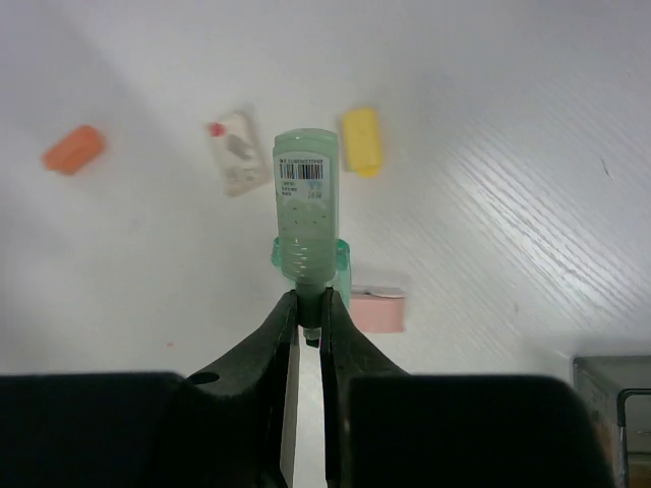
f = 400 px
> The spot at (198,241) closer than the spot at (311,166)?
no
> Tell me how far into the scene the spot at (95,53) sits, measured from the camera.
28.6 cm
> What's the spatial distance between the spot at (597,207) and the spot at (26,142)?
40.3 cm
> How far is the spot at (500,365) from where the picture was taken?
26.3 cm
> Which object lies further away from the lens, the spot at (597,207) or the spot at (26,142)?
the spot at (26,142)
> Depth of the spot at (392,15) from the viewer?
25.0 cm
